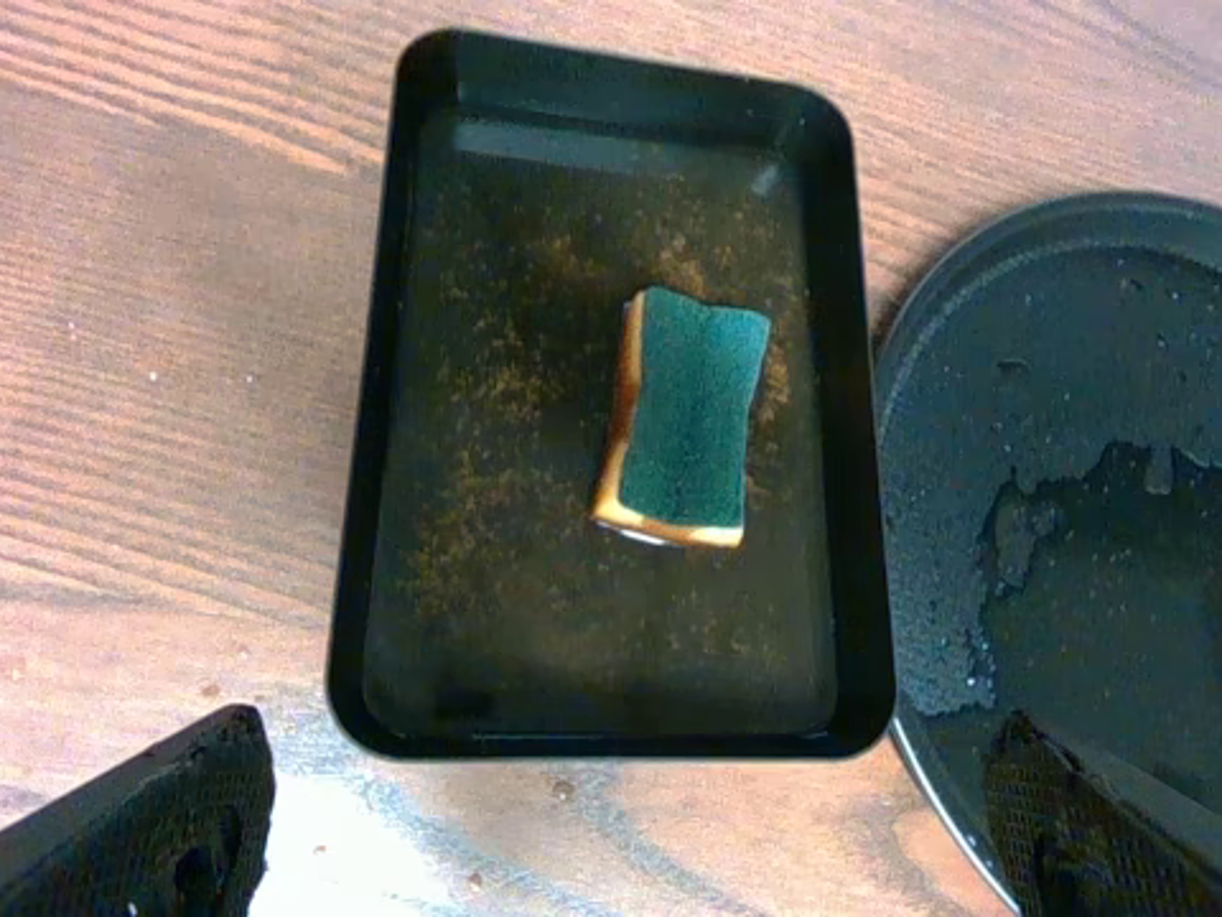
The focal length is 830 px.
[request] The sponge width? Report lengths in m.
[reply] 0.051 m.
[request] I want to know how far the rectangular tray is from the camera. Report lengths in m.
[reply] 0.295 m.
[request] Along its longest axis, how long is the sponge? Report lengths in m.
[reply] 0.092 m.
